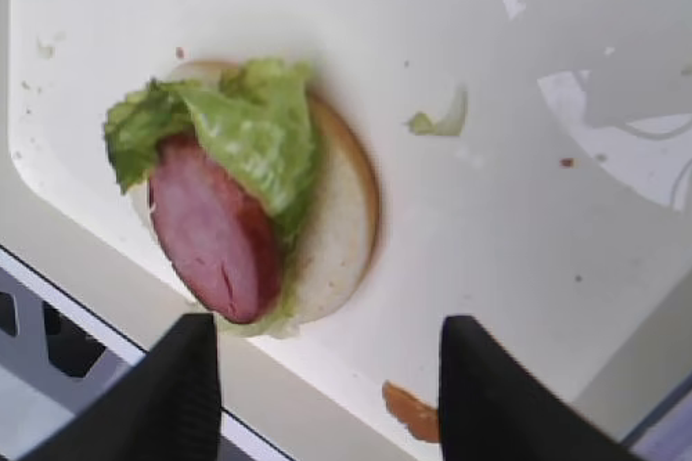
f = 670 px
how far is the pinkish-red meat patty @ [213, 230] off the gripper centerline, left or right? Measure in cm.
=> 3.2 cm to the left
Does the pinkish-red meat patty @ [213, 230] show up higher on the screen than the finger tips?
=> yes
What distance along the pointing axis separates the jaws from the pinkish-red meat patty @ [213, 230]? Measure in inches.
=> 2.9 in
